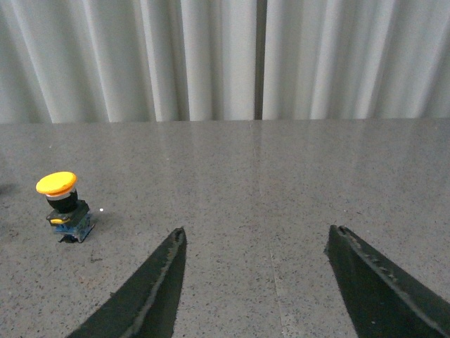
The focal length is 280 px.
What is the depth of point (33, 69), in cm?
64.4
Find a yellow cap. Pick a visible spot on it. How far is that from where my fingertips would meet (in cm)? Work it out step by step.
Where the fingertips would meet: pixel (247, 235), depth ~ 10.0 cm
Yellow cap: pixel (57, 183), depth ~ 29.1 cm
Forward = object depth - fingertip depth = 29.1 - 10.0 = 19.1 cm
Right of the fingertips ~ -18.4 cm
Down from the fingertips ~ -1.1 cm
Straight-line distance = sqrt(forward**2 + right**2 + down**2) = sqrt(19.1**2 + (-18.4)**2 + (-1.1)**2) = 26.5 cm
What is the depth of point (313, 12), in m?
0.59
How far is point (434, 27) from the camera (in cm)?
59.2
